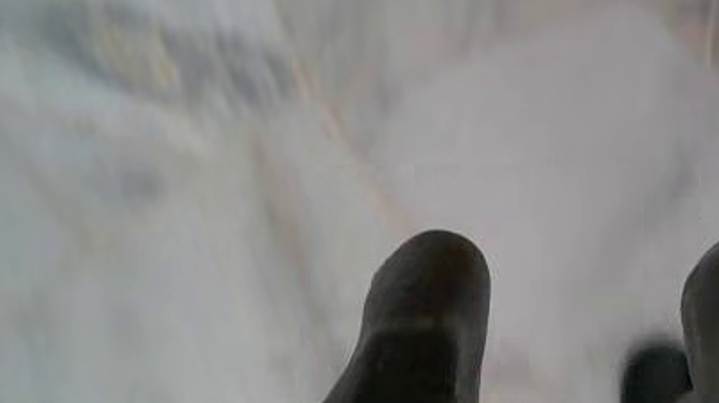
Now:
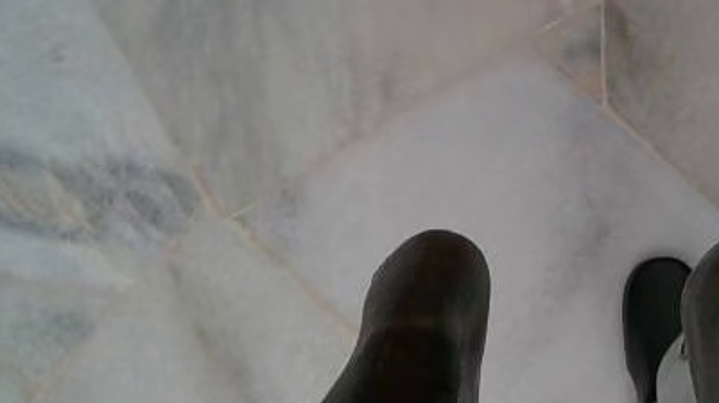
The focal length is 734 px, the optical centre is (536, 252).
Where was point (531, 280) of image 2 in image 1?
[607, 215]
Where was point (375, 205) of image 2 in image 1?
[468, 118]
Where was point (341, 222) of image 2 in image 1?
[432, 129]
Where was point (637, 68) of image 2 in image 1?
out of view
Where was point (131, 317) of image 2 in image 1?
[204, 187]
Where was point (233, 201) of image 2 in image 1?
[330, 92]
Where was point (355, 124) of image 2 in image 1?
[464, 39]
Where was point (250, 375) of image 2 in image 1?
[310, 262]
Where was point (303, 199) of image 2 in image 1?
[399, 101]
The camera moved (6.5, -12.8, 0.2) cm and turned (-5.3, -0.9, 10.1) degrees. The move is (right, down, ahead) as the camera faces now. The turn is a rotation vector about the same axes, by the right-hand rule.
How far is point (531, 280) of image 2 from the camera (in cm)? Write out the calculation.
Match in image 1: (607, 215)
Lens distortion: small
With the camera's turn undone = (607, 215) rotated by (5.3, 0.9, -10.1) degrees = (606, 134)
Disparity in y = 134 − 280 = -146 px
Pixels from centre = 134 − 252 = -118 px
Depth = (focal length × move down − pixels from centre × move ahead) ÷ disparity = (734 × (-12.8) − (-118) × 0.2) ÷ (-146) = (-9395.2 − (-23.6)) ÷ (-146) = -9371.6 ÷ (-146) = 64.2 cm
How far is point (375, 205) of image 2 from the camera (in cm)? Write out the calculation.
Match in image 1: (468, 118)
Lens distortion: small
With the camera's turn undone = (468, 118) rotated by (5.3, 0.9, -10.1) degrees = (449, 60)
Disparity in y = 60 − 205 = -145 px
Pixels from centre = 60 − 252 = -192 px
Depth = (focal length × move down − pixels from centre × move ahead) ÷ disparity = (734 × (-12.8) − (-192) × 0.2) ÷ (-145) = (-9395.2 − (-38.4)) ÷ (-145) = -9356.8 ÷ (-145) = 64.5 cm
